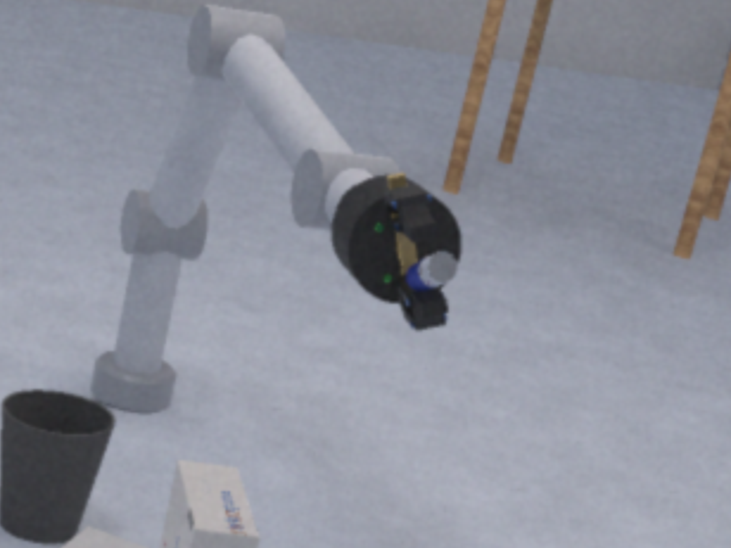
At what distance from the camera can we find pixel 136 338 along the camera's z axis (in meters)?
1.526

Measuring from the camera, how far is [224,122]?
142.0 cm

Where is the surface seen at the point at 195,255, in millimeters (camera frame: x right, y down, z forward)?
(-153, -17, 1518)

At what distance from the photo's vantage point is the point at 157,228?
4.884 ft

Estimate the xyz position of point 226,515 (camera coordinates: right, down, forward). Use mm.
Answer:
(-80, 140, 968)

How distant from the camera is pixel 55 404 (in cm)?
128.2

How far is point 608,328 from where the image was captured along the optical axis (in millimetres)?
2178

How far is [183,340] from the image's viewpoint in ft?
5.776

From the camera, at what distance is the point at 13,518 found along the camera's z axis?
4.056ft

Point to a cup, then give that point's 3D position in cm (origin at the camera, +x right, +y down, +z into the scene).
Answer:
(48, 461), at (-23.0, 13.7, 121.1)

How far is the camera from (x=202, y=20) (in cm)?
137.3
